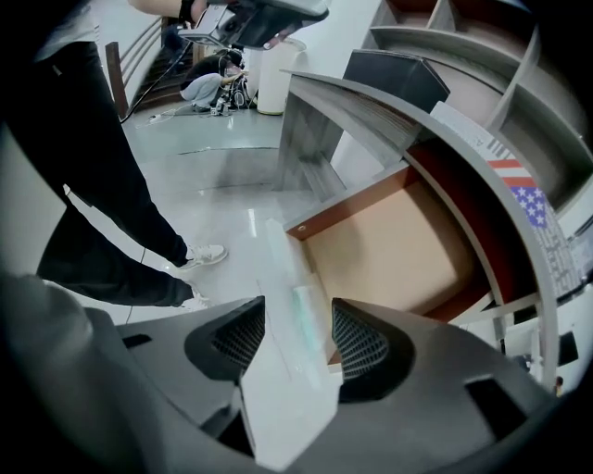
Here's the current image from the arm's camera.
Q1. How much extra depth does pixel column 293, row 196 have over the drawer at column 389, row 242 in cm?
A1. about 75.5 centimetres

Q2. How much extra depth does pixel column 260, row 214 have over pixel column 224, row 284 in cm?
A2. about 24.3 centimetres

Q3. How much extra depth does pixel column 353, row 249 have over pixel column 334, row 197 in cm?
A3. about 2.7 centimetres

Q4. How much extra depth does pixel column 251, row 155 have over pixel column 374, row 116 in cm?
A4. about 58.0 centimetres

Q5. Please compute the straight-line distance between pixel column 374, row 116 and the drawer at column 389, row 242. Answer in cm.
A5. about 19.5 centimetres

